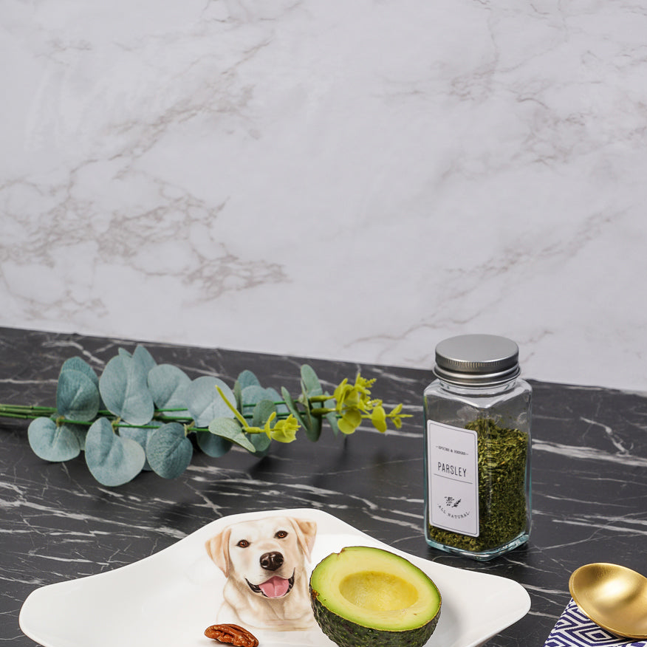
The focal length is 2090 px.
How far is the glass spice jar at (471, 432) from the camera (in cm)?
104.5
